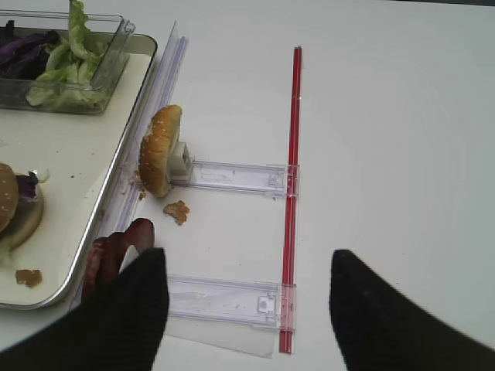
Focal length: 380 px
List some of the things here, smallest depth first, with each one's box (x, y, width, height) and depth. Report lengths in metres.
1. dark red sausage: [82, 218, 73, 83]; 0.296 m
2. red strip: [279, 46, 23, 308]; 0.310 m
3. clear plastic holder: [168, 275, 127, 56]; 0.327 m
4. bread bun: [0, 162, 19, 71]; 0.333 m
5. bread bun: [138, 105, 44, 92]; 0.336 m
6. brown food crumb: [15, 270, 27, 18]; 0.337 m
7. green lettuce: [0, 235, 12, 31]; 0.342 m
8. burger: [0, 162, 43, 95]; 0.347 m
9. purple cabbage: [16, 172, 23, 31]; 0.350 m
10. bread bun: [0, 186, 44, 64]; 0.360 m
11. brown food crumb: [163, 200, 26, 26]; 0.381 m
12. clear plastic holder: [97, 23, 90, 213]; 0.381 m
13. clear plastic holder: [172, 160, 127, 38]; 0.402 m
14. white tray: [0, 36, 156, 273]; 0.422 m
15. purple cabbage: [0, 21, 60, 59]; 0.455 m
16. clear plastic container: [0, 10, 135, 104]; 0.463 m
17. green lettuce: [26, 0, 83, 110]; 0.464 m

